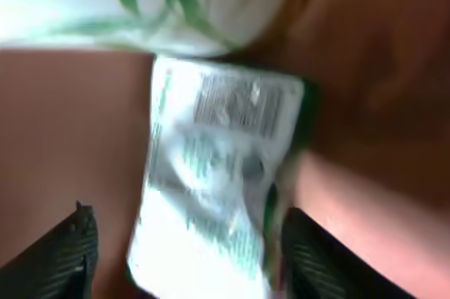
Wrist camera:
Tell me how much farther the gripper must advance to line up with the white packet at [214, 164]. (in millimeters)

22

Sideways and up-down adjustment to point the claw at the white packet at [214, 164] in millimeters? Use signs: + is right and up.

+8, +9

